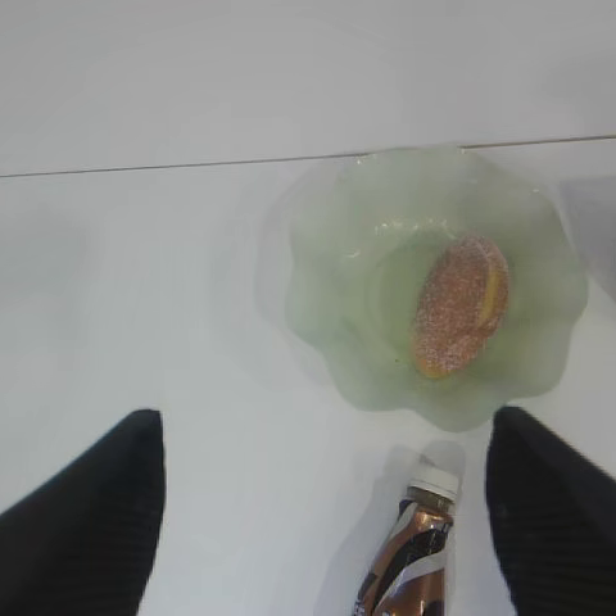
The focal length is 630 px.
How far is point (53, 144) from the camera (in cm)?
56.2
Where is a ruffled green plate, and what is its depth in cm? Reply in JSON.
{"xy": [368, 238], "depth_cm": 51.9}
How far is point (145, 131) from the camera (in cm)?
56.5
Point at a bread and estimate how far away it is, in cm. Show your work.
Position in the image: (462, 300)
Endpoints: (428, 376), (490, 241)
Apparent span = sqrt((490 - 428)**2 + (376 - 241)**2) = 149 px
Physical span ~ 11.2 cm
Distance from the camera = focal length * physical span / apparent span = 630 * 11.2 / 149 = 47.4 cm
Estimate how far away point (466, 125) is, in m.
0.564
